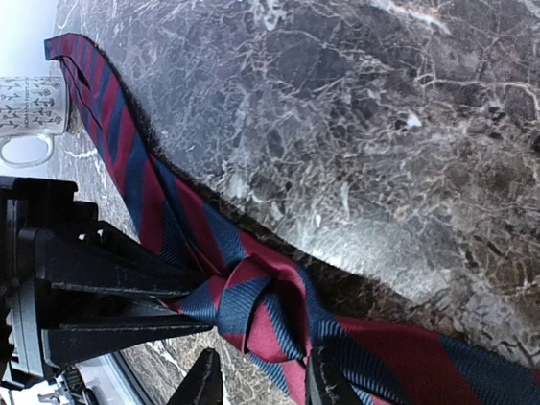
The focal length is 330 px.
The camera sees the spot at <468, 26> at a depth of 64 mm.
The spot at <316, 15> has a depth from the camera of 96 mm.
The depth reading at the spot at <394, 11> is 77 mm.
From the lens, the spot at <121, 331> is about 117 mm away.
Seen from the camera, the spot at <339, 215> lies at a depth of 102 mm.
